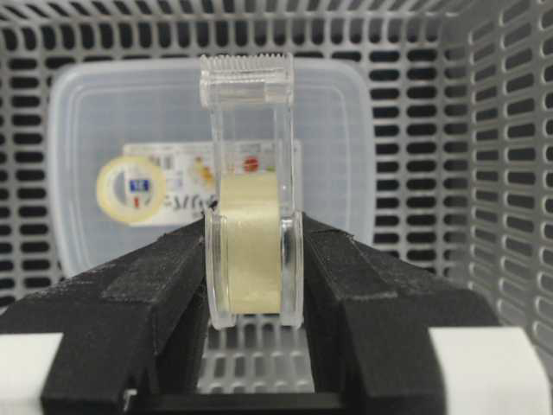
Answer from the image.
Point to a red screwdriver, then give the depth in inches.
Not in the image
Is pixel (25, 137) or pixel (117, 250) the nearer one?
Pixel (117, 250)
